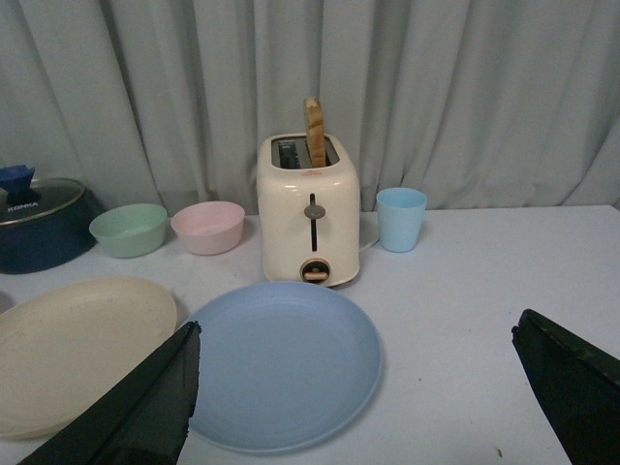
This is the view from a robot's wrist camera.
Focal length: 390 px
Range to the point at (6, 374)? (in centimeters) 41 centimeters
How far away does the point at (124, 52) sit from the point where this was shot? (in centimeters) 57 centimeters
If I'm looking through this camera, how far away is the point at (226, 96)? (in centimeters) 60 centimeters
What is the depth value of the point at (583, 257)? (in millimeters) 590 millimeters
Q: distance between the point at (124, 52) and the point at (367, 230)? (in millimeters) 468 millimeters
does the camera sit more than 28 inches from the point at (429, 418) no
